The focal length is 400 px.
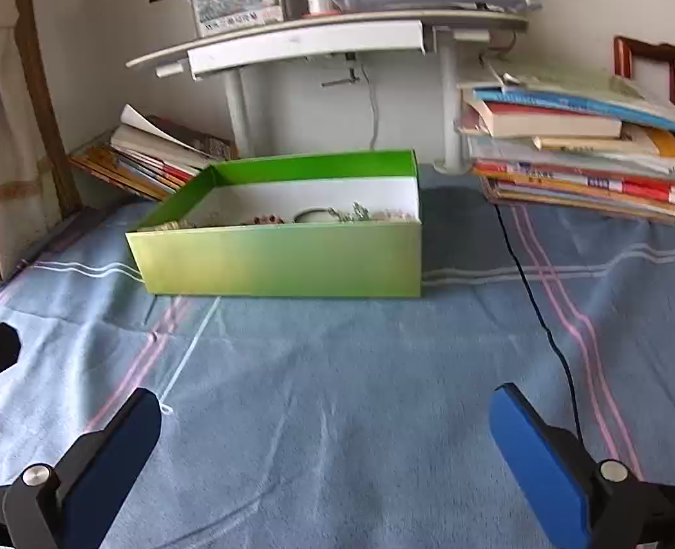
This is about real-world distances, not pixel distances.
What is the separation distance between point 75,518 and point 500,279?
1.186 feet

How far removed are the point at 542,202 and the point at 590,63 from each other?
0.349 m

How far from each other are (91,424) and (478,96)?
1.605 feet

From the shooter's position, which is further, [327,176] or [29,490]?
[327,176]

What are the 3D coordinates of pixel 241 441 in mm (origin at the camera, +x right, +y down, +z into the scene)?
(-61, 106, 232)

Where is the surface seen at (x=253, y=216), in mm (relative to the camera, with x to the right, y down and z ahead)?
(-109, -75, 507)

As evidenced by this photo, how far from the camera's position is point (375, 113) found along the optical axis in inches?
25.56

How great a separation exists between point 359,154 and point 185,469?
397 millimetres

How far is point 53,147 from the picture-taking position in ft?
1.697

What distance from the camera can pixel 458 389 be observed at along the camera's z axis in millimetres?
251

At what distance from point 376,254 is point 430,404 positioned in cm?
12.9

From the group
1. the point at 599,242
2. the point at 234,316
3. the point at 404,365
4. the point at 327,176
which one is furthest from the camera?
the point at 327,176

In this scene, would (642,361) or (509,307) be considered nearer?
(642,361)

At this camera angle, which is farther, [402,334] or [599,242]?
[599,242]

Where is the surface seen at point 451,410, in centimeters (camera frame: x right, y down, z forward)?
(7.4, 8.7, 23.7)

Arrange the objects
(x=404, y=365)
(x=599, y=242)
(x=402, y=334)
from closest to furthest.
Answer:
1. (x=404, y=365)
2. (x=402, y=334)
3. (x=599, y=242)

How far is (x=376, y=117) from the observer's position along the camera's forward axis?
0.652 m

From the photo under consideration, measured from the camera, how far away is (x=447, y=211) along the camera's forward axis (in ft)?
1.523

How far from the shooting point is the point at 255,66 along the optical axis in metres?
0.622

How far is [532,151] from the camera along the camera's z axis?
1.339 feet

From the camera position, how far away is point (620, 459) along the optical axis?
17.8 centimetres

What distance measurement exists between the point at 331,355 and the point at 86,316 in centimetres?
27.2

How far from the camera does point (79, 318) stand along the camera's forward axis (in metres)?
0.362
